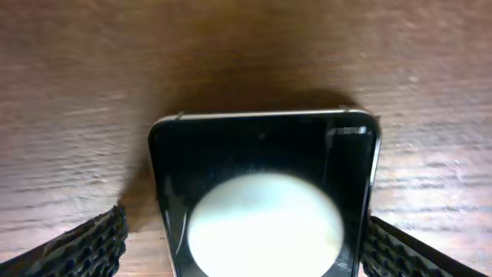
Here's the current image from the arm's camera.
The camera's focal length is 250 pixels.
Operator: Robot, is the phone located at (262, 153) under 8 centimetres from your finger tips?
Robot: yes
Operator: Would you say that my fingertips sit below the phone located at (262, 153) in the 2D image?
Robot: yes
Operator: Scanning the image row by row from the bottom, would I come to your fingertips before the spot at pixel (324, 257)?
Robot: no
